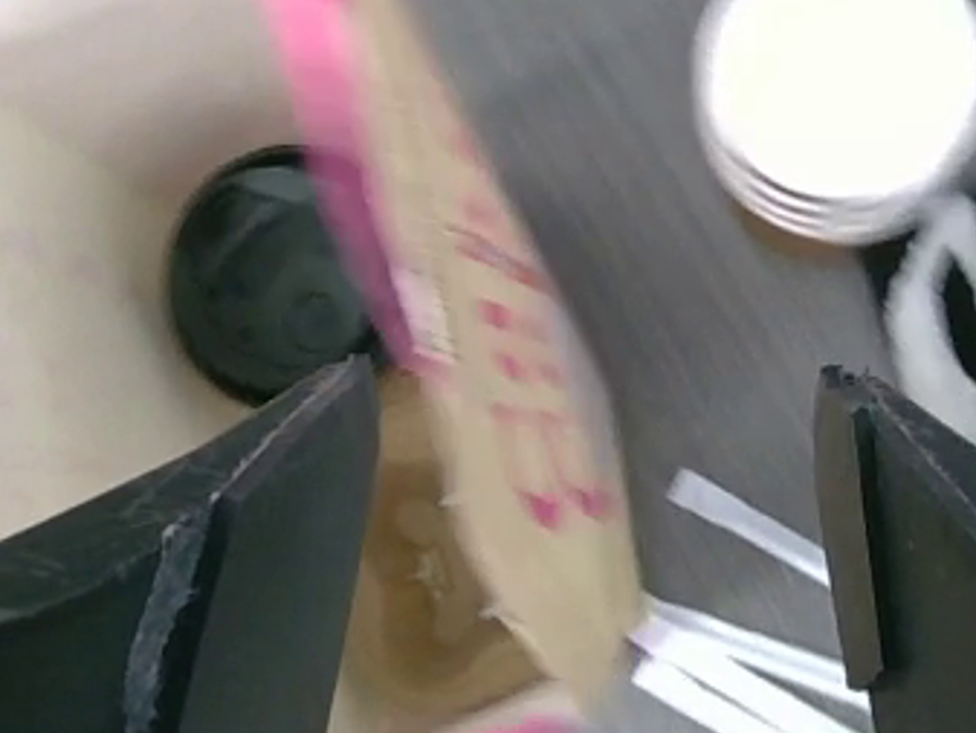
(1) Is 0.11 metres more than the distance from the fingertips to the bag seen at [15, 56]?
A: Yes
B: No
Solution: B
